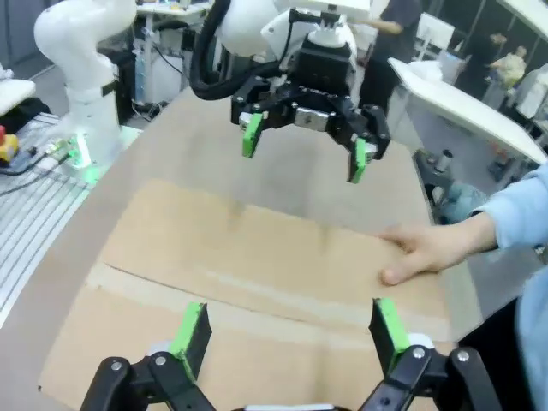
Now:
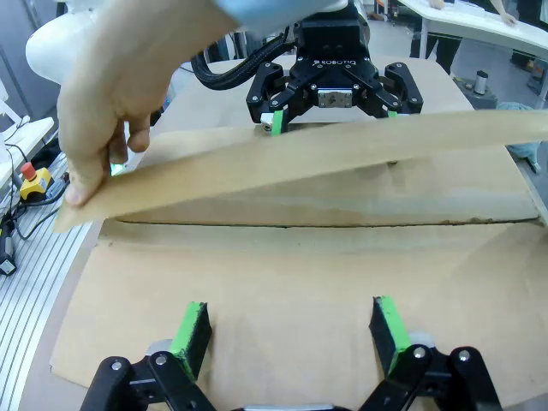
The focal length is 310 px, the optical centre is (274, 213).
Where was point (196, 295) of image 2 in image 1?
hidden
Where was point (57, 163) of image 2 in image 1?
[26, 132]
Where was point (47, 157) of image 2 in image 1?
[15, 114]
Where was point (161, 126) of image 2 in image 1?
[141, 143]
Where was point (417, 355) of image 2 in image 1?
on the gripper
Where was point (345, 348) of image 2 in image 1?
out of view
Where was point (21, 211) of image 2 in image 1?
out of view
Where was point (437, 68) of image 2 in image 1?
[406, 157]
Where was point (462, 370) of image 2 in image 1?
on the gripper
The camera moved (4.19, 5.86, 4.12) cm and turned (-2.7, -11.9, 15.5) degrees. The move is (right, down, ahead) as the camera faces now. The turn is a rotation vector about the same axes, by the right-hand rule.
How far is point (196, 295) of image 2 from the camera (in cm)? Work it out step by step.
In image 1: hidden, so can't triangulate
Estimated depth ≈ 16.0 cm
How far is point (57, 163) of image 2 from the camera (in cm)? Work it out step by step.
In image 1: (26, 132)
Lens distortion: too large to triangulate
Estimated depth ≈ 76.1 cm
